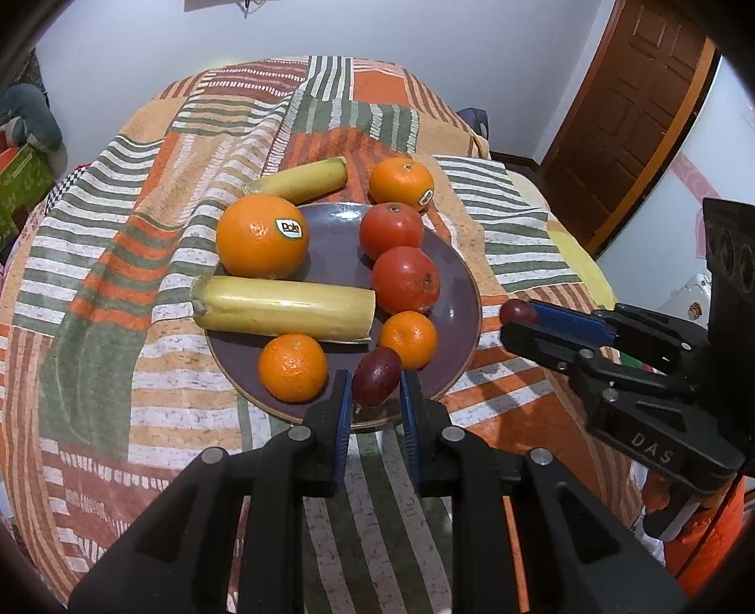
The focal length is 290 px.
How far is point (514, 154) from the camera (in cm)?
178.0
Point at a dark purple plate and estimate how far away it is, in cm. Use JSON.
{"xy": [453, 293], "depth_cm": 21.1}
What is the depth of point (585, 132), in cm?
131.0
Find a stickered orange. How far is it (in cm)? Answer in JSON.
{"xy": [401, 183], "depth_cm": 24.8}
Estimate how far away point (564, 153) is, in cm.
154.6
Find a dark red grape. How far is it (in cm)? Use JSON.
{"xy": [376, 377], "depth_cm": 11.3}
